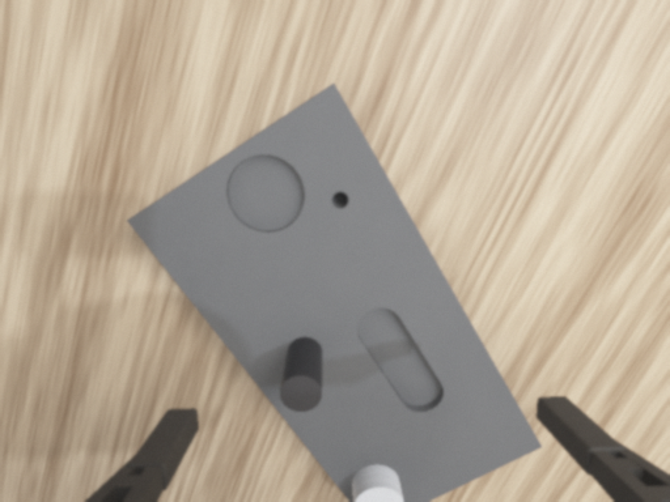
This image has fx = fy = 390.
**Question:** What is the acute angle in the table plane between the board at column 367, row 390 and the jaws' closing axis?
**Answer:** about 60°

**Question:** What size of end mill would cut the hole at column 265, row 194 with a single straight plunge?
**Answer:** about 3 centimetres

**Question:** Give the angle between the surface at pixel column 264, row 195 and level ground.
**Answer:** about 0°

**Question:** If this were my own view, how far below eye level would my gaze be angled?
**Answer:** about 73°

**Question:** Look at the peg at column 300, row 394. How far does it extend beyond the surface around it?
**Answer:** about 3 centimetres

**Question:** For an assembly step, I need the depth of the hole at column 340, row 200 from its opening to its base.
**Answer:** about 1 centimetre

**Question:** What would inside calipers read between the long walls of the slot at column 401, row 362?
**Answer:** about 2 centimetres

